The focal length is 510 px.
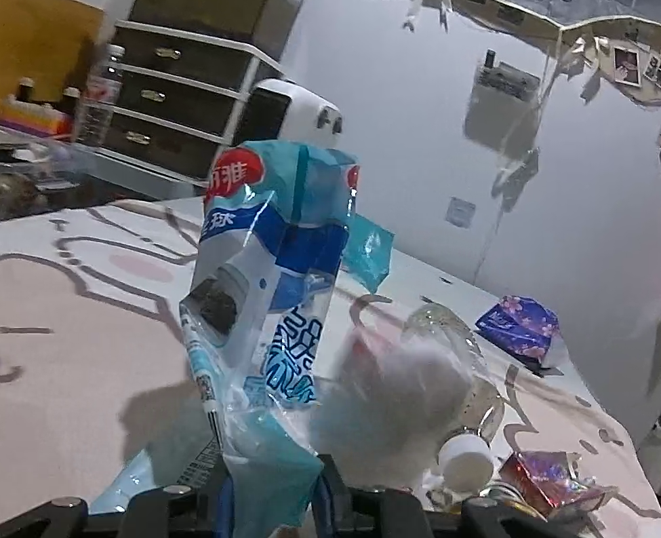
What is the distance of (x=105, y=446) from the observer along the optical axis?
211 mm

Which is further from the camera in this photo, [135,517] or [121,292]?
[121,292]

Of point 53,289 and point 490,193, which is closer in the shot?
point 53,289

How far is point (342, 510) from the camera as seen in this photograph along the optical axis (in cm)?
9.7

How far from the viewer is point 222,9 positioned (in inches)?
35.12

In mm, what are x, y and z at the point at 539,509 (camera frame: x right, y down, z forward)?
(140, 148, 282)

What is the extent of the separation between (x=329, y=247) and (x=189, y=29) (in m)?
0.90

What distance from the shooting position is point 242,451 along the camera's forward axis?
117 mm

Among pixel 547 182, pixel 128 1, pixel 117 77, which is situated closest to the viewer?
pixel 117 77

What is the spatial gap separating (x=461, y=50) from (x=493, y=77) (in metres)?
0.10

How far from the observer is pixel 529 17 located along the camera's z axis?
0.93 meters

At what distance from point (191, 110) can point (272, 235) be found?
0.81m

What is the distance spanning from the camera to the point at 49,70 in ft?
3.41

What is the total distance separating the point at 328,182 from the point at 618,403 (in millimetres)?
1112

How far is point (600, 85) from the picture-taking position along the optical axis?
36.65 inches

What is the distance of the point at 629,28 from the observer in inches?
34.81

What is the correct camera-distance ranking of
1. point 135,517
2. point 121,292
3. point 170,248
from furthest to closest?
point 170,248 → point 121,292 → point 135,517

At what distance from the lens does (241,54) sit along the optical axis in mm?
884

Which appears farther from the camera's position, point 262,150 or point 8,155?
point 8,155

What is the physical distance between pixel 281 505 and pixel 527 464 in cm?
25.2

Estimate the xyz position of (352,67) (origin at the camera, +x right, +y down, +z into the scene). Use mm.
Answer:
(55, -445, 1053)

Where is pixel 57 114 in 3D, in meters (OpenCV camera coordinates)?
(-0.563, -0.352, 0.931)

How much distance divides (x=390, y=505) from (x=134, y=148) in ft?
3.22
